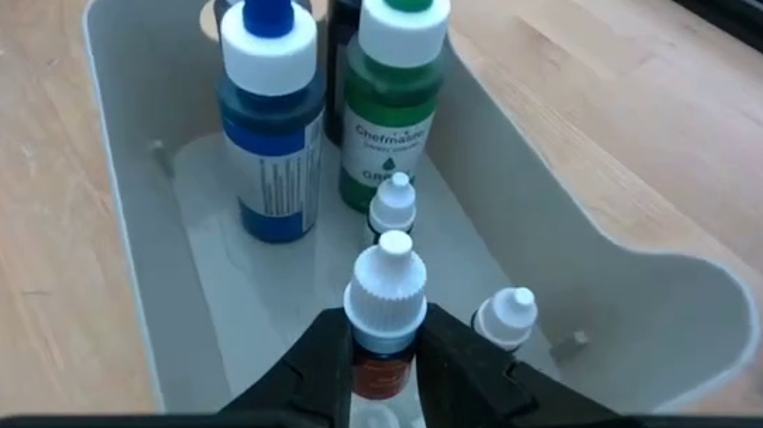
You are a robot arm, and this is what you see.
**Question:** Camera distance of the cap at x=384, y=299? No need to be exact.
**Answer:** 9 centimeters

